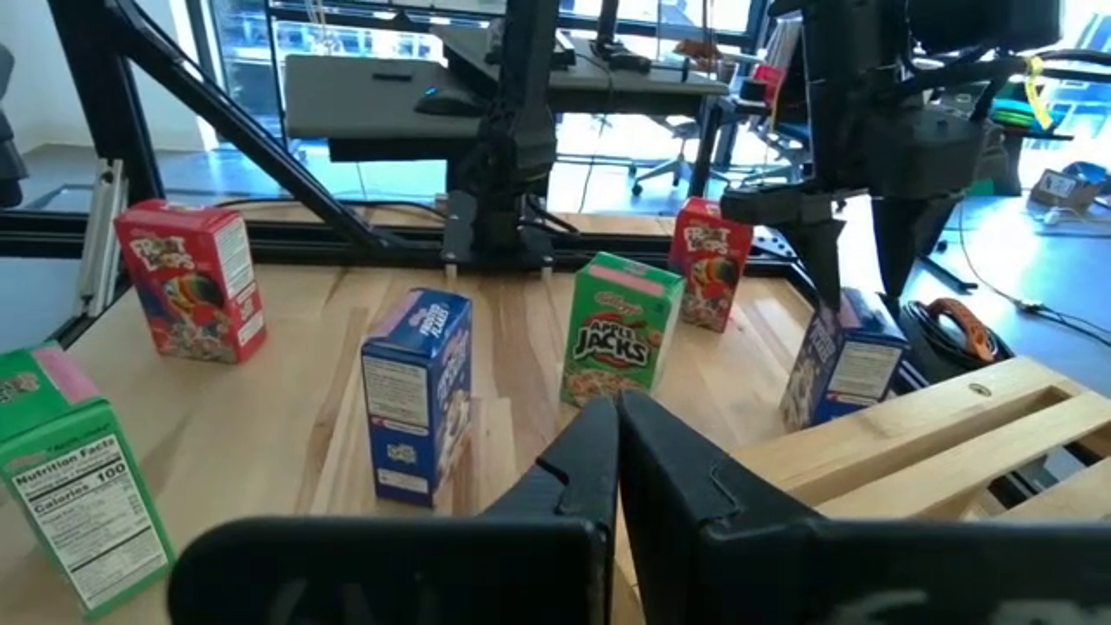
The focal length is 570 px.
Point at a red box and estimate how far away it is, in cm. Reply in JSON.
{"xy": [186, 250], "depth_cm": 41.0}
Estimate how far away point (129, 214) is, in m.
0.404
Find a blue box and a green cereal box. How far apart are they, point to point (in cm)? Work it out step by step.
Blue box: at (419, 344), depth: about 30.8 cm
Green cereal box: at (627, 292), depth: about 39.8 cm
Difference in the image plane: about 12.7 cm
Depth difference = 39.8 - 30.8 = 9.0 cm
Straight-line distance = sqrt(difference in the image plane^2 + depth difference^2) = sqrt(12.7^2 + 9.0^2) = 15.6 cm
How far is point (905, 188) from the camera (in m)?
0.320
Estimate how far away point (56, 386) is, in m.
0.253
